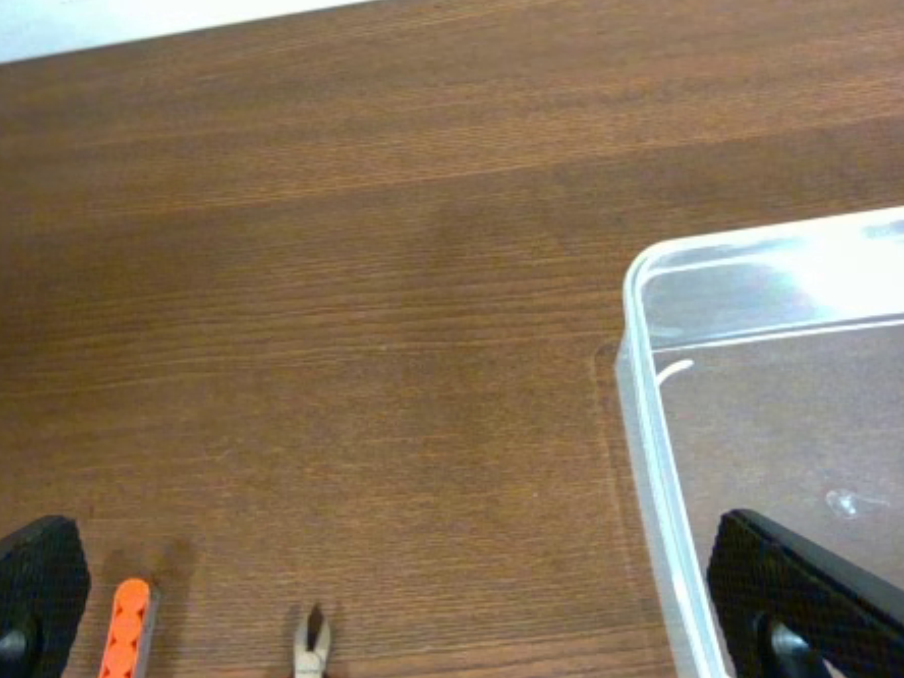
Prompt: How far do I need to slide sideways to line up with the pliers?
Response: Left 1.6 inches

Prompt: How much further along its pointing direction must the tool tip go to reach the level of the pliers?
Response: Approximately 5.3 inches

